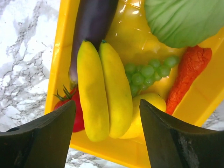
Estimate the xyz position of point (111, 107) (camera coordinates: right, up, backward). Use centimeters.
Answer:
(-0.2, -3.1, -18.4)

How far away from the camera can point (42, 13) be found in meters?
0.232

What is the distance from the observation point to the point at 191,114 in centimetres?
22.5

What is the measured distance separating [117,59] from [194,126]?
0.425ft

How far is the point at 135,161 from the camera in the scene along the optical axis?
0.902ft

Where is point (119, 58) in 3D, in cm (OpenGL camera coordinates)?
(1.0, 3.6, -19.2)

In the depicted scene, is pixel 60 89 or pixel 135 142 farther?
pixel 135 142

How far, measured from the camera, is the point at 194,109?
8.70 inches

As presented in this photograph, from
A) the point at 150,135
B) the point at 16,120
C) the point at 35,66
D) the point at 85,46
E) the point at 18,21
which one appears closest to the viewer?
the point at 150,135

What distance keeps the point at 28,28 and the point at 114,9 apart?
166 millimetres

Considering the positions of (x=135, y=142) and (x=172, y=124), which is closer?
(x=172, y=124)

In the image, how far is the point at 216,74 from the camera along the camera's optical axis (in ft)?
0.656

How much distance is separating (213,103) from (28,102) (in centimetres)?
35.8

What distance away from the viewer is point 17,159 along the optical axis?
0.061 meters

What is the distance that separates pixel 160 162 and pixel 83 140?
21.8cm

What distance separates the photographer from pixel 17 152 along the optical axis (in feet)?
0.191

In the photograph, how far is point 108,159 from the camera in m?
0.269
